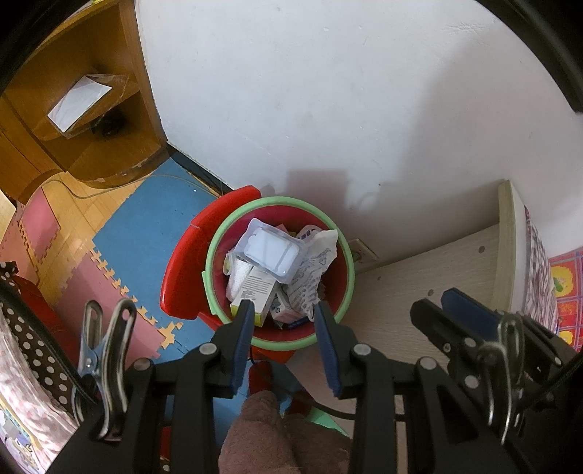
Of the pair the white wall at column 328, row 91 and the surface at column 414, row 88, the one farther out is the white wall at column 328, row 91.
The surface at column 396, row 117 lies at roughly 24 centimeters from the camera.
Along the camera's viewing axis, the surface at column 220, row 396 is 7 centimeters out.
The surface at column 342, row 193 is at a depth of 45 centimeters.
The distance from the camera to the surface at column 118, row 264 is 73 centimeters.
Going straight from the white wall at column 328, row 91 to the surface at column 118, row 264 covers 91 centimeters.
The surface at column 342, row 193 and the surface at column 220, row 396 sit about 44 centimeters from each other.
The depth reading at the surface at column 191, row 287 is 37 centimeters.
